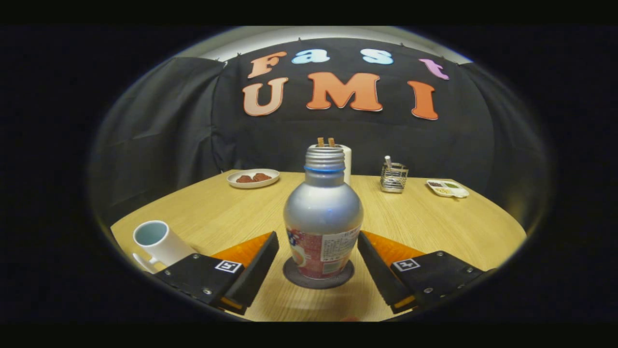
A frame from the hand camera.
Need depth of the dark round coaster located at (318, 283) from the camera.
Around 14.7 cm.
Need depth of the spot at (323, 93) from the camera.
Around 65.2 cm.
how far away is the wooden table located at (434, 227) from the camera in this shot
Around 24.0 cm.
